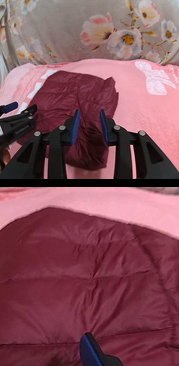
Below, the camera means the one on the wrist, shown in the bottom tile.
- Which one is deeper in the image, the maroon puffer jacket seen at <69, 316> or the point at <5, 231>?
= point at <5, 231>
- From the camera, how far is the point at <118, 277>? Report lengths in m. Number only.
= 0.190
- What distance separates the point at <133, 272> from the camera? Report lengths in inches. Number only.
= 7.7
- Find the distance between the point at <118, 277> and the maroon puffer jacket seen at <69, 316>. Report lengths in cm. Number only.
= 5.9
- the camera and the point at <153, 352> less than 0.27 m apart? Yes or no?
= Yes.
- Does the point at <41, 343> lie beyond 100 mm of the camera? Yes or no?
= Yes.
